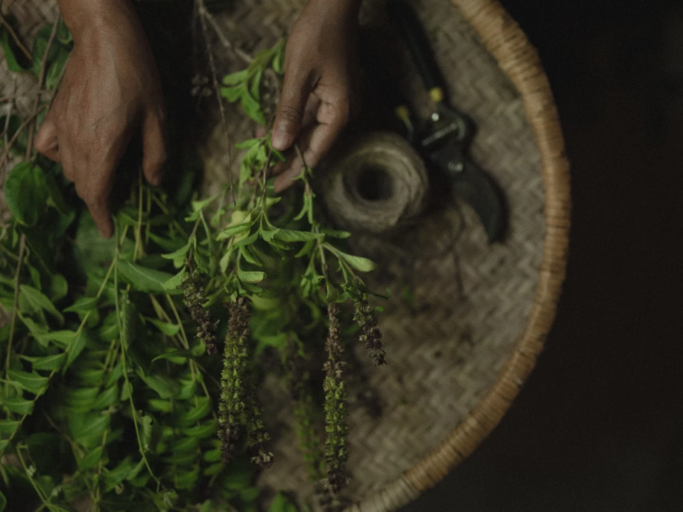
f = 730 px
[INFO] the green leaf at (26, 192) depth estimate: 53.5 centimetres
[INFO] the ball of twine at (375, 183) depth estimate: 61.7 centimetres
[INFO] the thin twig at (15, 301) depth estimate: 54.0 centimetres
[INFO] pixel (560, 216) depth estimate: 55.2 centimetres
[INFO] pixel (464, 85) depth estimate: 60.1 centimetres
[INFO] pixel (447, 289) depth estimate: 61.5 centimetres
